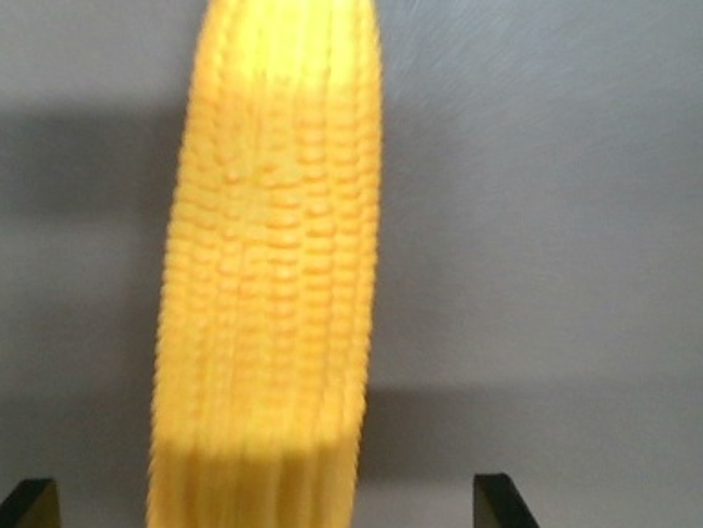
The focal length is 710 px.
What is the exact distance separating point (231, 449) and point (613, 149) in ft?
0.40

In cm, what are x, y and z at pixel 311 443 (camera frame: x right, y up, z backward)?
(-0.9, -4.0, -15.7)

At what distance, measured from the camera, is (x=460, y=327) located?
0.634 feet

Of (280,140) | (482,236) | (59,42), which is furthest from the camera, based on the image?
(482,236)

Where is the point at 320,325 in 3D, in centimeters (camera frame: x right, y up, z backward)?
(-0.7, -1.3, -15.3)

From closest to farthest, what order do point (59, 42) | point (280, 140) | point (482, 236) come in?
point (280, 140) < point (59, 42) < point (482, 236)

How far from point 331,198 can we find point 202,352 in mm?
43

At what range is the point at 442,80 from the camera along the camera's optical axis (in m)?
0.18

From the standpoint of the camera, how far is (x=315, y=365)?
15.4cm

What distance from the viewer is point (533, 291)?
19.2cm

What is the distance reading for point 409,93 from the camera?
0.18 metres

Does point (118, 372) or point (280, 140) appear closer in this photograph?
point (280, 140)

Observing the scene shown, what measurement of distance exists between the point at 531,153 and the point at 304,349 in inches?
3.11

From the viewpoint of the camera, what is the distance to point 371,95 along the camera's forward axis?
153mm

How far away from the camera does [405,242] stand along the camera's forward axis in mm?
186

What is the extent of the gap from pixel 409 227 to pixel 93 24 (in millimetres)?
94

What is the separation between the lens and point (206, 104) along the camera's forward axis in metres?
0.15

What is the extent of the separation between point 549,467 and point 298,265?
0.11 m

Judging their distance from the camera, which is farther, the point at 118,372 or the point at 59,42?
the point at 118,372

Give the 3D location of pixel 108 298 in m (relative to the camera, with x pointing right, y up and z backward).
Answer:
(-0.065, -0.009, -0.184)

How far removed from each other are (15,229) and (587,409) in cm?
16.3

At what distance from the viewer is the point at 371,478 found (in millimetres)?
204
